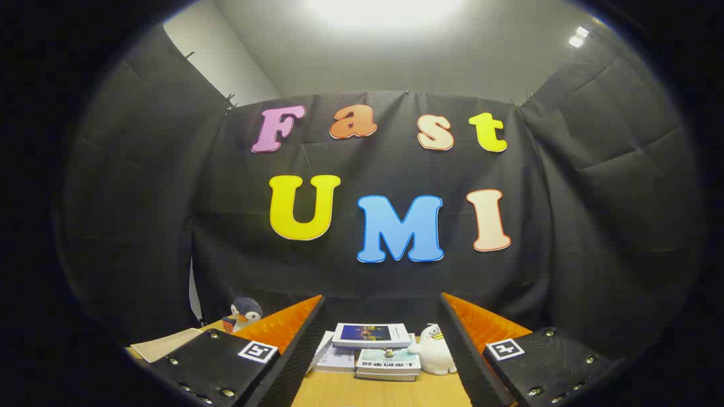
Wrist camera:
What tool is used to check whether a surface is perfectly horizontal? A spirit level
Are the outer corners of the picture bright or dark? The outer corners are dark, with the view fading to black around a rounded edge.
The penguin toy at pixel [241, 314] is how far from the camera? Around 49.6cm.
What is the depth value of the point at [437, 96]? It's about 108.8cm away.
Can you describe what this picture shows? A fisheye view shows a gripper's two orange-and-black fingers over a desk with books and toys, in front of a black cloth backdrop with colourful letters spelling "Fast UMI".
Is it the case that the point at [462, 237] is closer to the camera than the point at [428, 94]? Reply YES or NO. YES
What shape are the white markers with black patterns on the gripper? They are square.
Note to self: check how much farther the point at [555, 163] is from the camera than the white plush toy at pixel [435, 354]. 29.3cm behind.
